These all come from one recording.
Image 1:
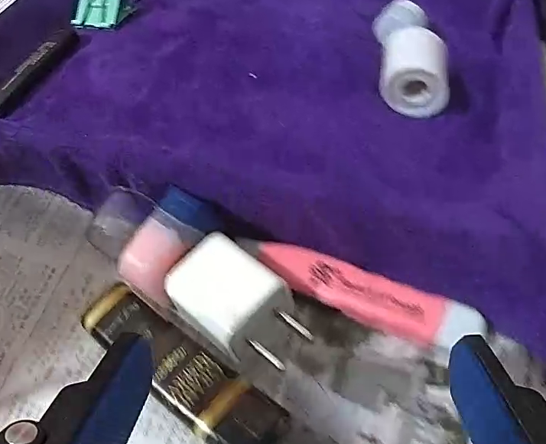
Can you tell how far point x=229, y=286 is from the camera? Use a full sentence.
Looking through the camera, point x=229, y=286 is about 137 mm away.
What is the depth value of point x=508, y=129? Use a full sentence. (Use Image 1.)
Measured from the camera, point x=508, y=129 is 167 mm away.
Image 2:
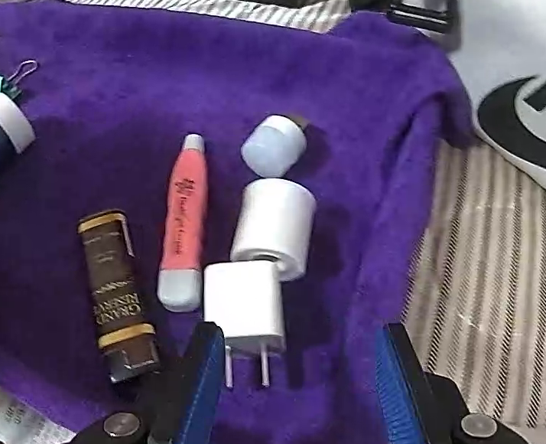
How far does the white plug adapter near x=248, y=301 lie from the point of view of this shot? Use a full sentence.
The distance from the camera to the white plug adapter near x=248, y=301 is 159 mm.
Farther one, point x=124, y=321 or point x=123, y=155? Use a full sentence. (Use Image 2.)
Seen from the camera, of point x=124, y=321 and point x=123, y=155 the further one is point x=123, y=155.
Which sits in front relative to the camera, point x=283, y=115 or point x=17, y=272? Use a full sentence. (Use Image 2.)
Weighing point x=283, y=115 against point x=17, y=272 for camera distance, the nearer is point x=17, y=272.
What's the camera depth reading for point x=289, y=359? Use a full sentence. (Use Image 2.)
Looking through the camera, point x=289, y=359 is about 172 mm away.
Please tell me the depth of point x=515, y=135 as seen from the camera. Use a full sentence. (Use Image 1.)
Point x=515, y=135 appears at a camera distance of 159 mm.
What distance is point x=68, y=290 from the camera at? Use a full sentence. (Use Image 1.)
Point x=68, y=290 sits 172 mm from the camera.
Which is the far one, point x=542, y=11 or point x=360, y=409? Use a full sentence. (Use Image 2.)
Between point x=542, y=11 and point x=360, y=409, the more distant from the lens is point x=542, y=11.
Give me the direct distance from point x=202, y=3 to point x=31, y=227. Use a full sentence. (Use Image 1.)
From point x=202, y=3 to point x=31, y=227 it is 185 mm.
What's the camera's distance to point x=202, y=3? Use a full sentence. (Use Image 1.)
From the lens, point x=202, y=3 is about 287 mm away.
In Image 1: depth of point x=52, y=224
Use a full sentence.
Seen from the camera, point x=52, y=224 lies at a depth of 193 mm.
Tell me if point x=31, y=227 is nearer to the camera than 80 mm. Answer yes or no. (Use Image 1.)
No
